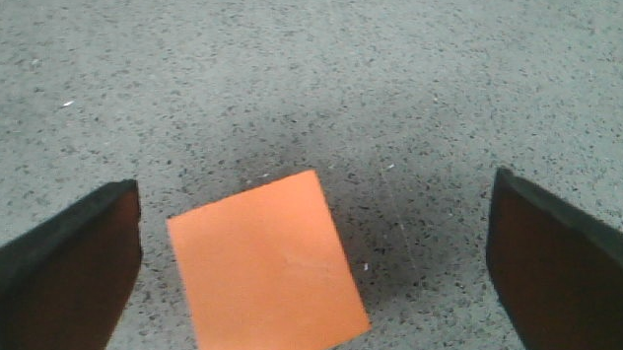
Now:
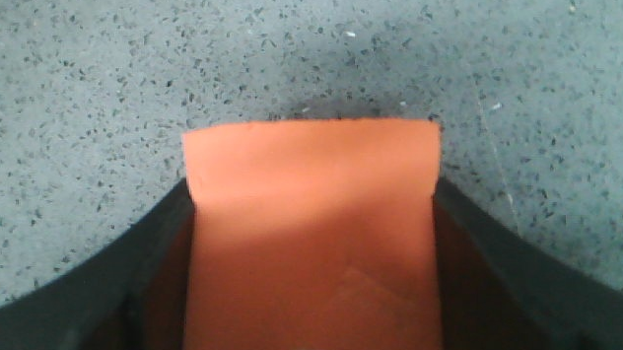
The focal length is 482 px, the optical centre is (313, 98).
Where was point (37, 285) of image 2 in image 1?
hidden
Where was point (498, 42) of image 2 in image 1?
[390, 123]
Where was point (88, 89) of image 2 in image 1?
[110, 169]
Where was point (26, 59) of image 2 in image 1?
[62, 150]
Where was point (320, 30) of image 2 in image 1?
[273, 119]
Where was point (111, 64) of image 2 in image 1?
[127, 150]
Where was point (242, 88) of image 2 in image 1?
[221, 162]
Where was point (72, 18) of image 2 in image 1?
[96, 119]
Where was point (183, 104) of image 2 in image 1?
[180, 176]
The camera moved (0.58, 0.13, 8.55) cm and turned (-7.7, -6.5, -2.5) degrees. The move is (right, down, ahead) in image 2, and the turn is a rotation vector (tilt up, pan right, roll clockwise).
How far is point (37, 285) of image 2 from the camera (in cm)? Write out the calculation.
In image 1: hidden, so can't triangulate
Depth by eye ≈ 15.5 cm
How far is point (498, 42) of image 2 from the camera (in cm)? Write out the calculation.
In image 1: (390, 123)
Lens distortion: small
Corrected for the turn = (390, 123) rotated by (7.7, 6.5, 2.5) degrees = (448, 63)
Shift in x = 448 − 498 = -50 px
Pixels from centre = 448 − 313 = 135 px
Depth = (focal length × move right − pixels from centre × move ahead) / shift = (482 × 0.58 − 135 × 8.55) / (-50) = (279.56 − 1154.25) / (-50) = -874.69 / (-50) = 17.5 cm
